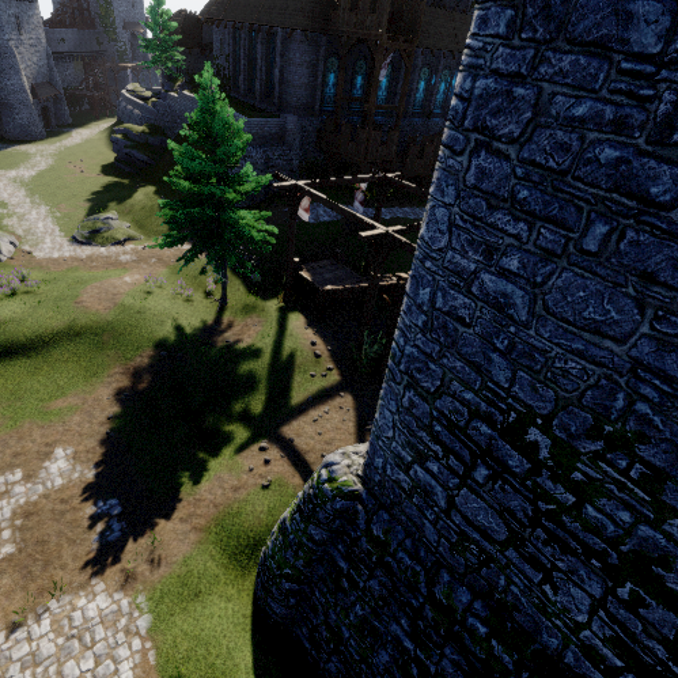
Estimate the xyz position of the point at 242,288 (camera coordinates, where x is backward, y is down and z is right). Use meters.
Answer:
(-24.76, -2.92, -5.57)

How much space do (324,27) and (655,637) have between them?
37898mm

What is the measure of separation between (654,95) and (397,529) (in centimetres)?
737

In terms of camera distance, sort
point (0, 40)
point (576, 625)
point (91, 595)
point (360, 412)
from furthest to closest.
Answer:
point (0, 40)
point (360, 412)
point (91, 595)
point (576, 625)

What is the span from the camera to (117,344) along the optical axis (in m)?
20.0

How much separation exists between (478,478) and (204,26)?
57493 mm

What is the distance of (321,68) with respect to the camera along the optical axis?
33.3 m

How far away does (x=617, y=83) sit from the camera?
3.77 metres

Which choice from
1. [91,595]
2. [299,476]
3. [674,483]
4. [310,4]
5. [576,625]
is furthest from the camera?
[310,4]

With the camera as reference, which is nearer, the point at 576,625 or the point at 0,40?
the point at 576,625

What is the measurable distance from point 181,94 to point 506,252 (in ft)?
144

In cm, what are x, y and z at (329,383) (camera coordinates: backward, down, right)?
(-1906, 193, -44)

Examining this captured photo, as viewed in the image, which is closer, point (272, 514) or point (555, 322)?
point (555, 322)

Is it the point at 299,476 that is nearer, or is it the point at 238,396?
the point at 299,476

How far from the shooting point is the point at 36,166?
40764 mm

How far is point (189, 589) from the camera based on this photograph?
1190cm

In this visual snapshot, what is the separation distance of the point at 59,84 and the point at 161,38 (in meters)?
21.1

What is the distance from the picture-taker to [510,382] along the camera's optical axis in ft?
18.1

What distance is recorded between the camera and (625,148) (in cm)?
387

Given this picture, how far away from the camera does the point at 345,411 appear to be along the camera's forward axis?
58.7 feet

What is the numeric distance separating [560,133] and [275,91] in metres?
36.7

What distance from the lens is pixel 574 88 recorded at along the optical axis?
13.2 feet

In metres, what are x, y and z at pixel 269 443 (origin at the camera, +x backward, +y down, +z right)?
(-16.22, 3.86, -2.59)
